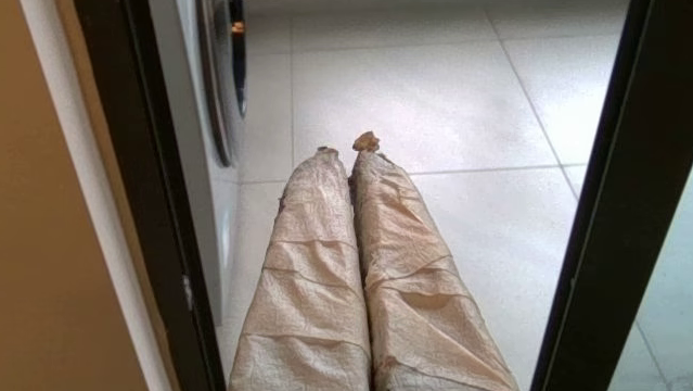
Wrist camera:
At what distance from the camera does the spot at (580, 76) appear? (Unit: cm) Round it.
204 cm
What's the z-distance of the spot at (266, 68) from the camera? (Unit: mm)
2097 mm
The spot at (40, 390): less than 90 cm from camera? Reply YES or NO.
YES
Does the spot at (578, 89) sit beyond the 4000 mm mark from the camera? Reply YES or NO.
NO
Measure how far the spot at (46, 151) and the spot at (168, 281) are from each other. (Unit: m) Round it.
0.26 m
